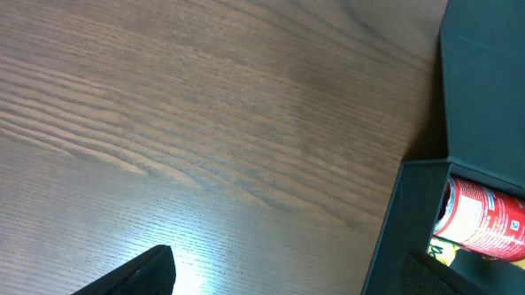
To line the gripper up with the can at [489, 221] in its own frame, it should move 7.4 in right and 3.7 in down.
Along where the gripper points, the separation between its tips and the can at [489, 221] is 5.5 in.
